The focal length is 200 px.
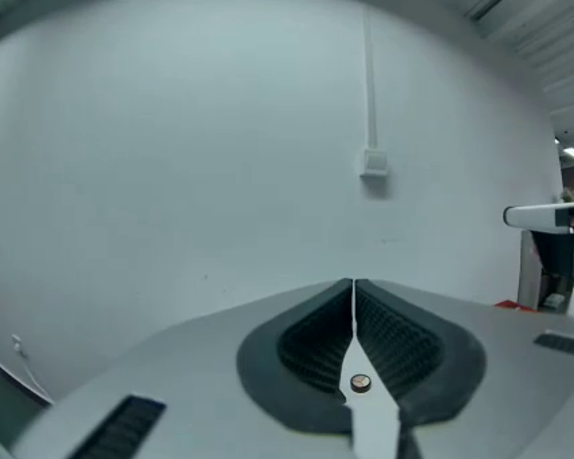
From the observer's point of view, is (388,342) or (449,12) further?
(449,12)

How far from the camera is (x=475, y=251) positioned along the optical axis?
0.67 m

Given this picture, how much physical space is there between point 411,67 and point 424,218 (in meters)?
0.67

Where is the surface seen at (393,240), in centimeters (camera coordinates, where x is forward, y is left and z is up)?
(64.6, -36.4, -5.2)

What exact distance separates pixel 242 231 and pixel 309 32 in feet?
2.54

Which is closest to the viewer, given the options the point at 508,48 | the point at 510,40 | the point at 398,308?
the point at 398,308

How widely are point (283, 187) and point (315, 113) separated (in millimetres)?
271

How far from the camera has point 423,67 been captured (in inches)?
22.71

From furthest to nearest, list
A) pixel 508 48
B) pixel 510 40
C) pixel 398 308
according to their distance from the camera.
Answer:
pixel 508 48 → pixel 510 40 → pixel 398 308

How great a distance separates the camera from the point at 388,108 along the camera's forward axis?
0.60m

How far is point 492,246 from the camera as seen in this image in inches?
26.51

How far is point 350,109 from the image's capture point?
0.59 metres

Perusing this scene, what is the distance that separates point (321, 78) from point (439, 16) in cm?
101.1

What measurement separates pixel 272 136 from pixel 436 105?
72.1 centimetres

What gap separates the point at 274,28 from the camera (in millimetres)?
553

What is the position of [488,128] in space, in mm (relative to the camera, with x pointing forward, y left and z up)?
(613, -1023, 488)

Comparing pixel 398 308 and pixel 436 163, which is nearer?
pixel 398 308

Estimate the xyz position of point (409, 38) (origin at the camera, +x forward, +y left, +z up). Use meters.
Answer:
(0.558, -0.528, 0.896)

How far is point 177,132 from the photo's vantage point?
58.9cm

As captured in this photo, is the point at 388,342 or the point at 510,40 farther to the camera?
the point at 510,40

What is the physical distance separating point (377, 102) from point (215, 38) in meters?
0.67

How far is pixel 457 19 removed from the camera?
0.53 metres

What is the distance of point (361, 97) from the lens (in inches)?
23.21
